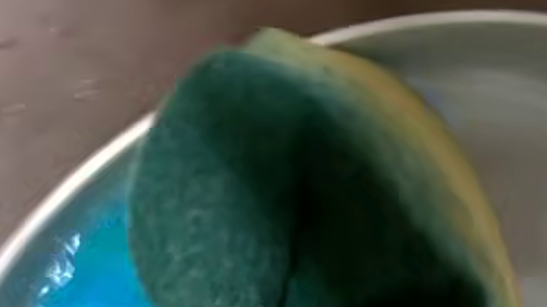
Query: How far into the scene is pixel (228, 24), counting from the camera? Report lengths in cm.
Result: 9.2 centimetres.
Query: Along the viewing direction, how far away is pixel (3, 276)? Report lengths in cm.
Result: Estimated at 8.9 centimetres.
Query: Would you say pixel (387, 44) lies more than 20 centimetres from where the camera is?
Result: No
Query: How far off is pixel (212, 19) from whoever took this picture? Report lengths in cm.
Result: Looks like 9.1 centimetres.
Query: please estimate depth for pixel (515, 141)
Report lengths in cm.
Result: Maybe 10.6 centimetres.
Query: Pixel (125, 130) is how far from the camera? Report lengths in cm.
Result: Somewhere near 9.1 centimetres.
